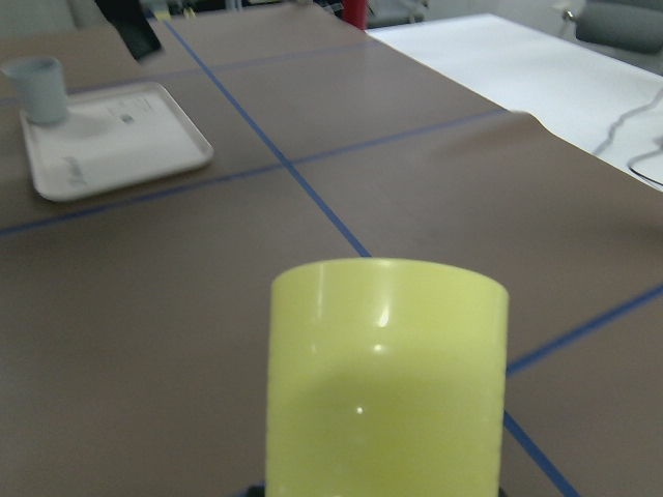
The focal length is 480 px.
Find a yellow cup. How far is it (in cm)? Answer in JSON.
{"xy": [387, 347], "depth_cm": 9.2}
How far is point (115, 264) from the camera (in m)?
0.497
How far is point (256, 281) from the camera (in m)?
0.481
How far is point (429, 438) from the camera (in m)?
0.091
